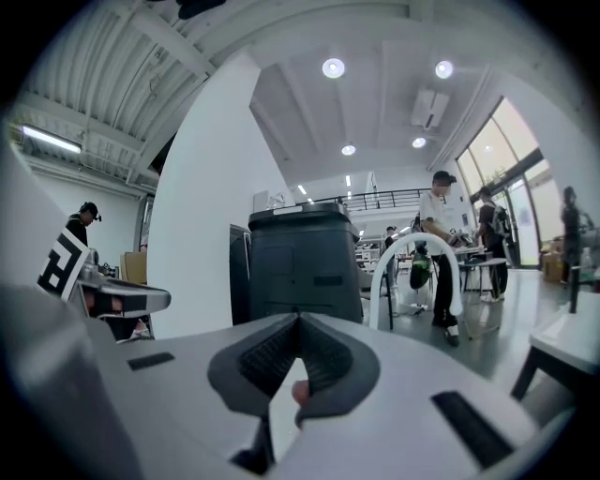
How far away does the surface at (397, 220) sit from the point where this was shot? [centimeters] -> 484.3 centimeters
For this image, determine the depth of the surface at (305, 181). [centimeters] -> 592.0 centimeters
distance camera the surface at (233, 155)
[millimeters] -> 546 millimeters
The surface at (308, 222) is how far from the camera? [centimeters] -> 61.6 centimeters
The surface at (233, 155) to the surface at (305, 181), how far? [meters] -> 5.836 meters
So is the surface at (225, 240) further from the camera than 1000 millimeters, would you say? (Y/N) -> N
